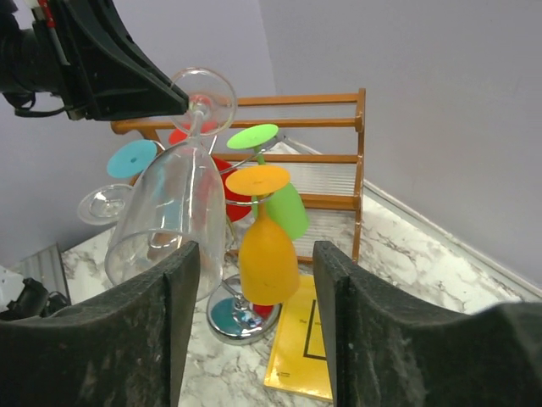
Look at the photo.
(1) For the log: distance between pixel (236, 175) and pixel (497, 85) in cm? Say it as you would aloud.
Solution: forty-two centimetres
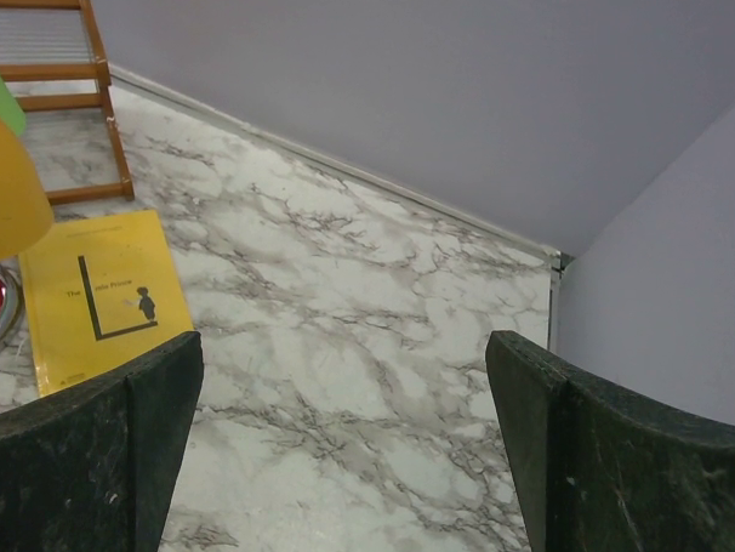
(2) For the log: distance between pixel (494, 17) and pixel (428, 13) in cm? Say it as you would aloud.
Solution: eight centimetres
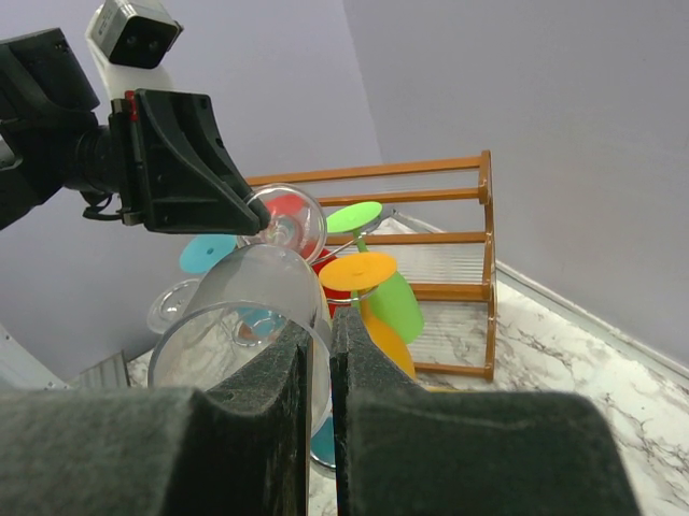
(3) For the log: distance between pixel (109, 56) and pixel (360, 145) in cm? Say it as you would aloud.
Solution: seventy-eight centimetres
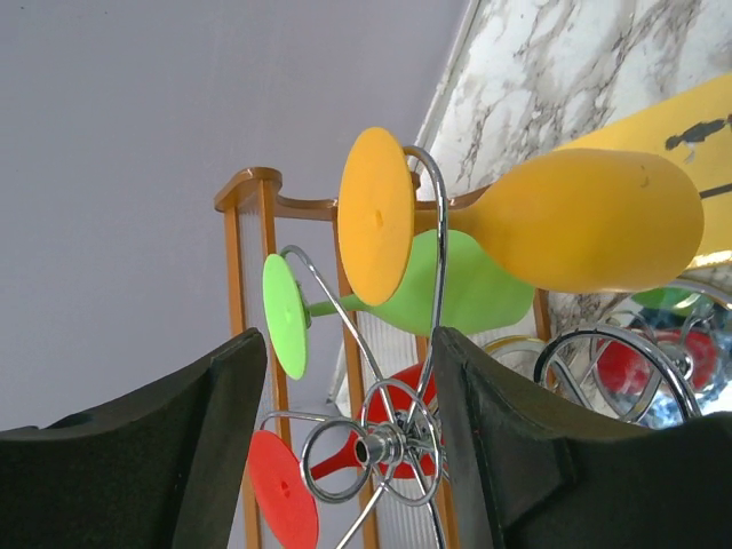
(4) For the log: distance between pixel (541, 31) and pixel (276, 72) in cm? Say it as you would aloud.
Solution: thirty-one centimetres
